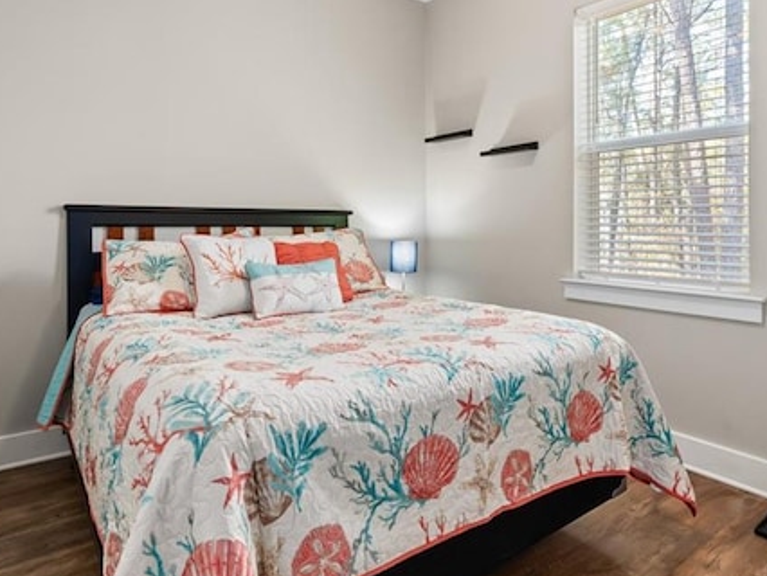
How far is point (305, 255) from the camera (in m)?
2.732
